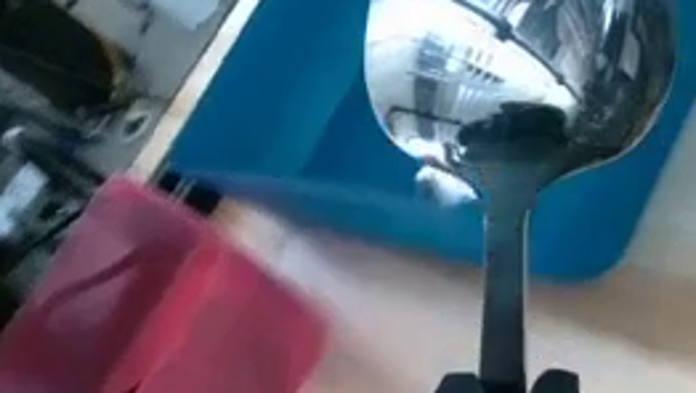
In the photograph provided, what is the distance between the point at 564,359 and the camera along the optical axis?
28.3 cm

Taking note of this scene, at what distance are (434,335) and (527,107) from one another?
0.804 feet

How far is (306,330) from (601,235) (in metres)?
0.149

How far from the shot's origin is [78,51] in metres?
3.448

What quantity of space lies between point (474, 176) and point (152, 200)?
1.381ft

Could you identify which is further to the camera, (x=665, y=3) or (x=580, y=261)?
(x=580, y=261)

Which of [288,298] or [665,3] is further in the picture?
[288,298]

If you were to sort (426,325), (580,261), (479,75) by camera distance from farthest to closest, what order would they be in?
(426,325) > (580,261) > (479,75)

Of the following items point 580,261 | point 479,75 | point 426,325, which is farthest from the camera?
point 426,325

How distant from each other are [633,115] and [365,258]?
302mm

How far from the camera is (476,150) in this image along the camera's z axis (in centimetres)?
10.5

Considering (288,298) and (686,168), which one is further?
(288,298)

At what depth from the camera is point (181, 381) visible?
0.352 m

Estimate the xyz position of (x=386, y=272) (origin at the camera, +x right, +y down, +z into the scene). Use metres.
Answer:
(0.018, 0.034, 0.385)

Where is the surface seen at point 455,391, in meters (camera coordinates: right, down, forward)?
(0.012, 0.022, 0.096)

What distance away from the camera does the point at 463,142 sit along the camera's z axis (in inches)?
4.17

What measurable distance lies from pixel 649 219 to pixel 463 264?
8.5 cm

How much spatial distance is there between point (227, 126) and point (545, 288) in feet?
0.716

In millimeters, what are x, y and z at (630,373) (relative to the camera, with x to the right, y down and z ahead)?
(89, 55, 261)

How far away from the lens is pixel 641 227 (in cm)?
29.1

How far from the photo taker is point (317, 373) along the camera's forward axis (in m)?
0.378

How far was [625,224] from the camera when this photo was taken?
28.7 centimetres

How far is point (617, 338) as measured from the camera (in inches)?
10.71
